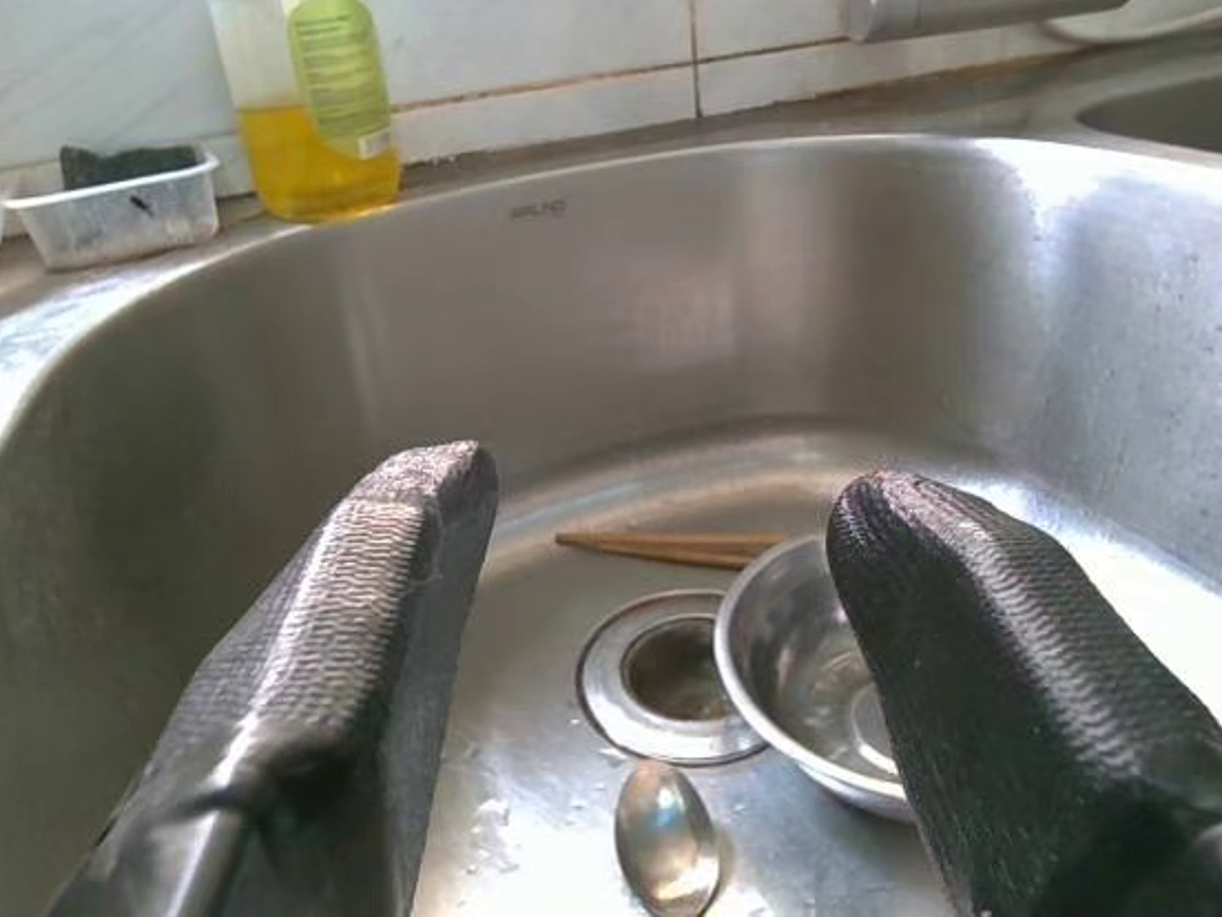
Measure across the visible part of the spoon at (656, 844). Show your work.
Actual size ~ 3.6 cm
Opposite edges: (620, 863), (711, 818)
Size in pixels = sqrt((711 - 620)**2 + (863 - 818)**2) = 102 px
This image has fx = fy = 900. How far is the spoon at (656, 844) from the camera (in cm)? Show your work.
Depth = focal length * actual size / size in pixels = 900 * 3.6 / 102 = 31.8 cm
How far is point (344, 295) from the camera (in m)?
0.42
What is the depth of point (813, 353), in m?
0.50
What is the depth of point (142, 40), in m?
0.41
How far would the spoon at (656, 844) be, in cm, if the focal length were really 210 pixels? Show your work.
Depth = focal length * actual size / size in pixels = 210 * 3.6 / 102 = 7.4 cm
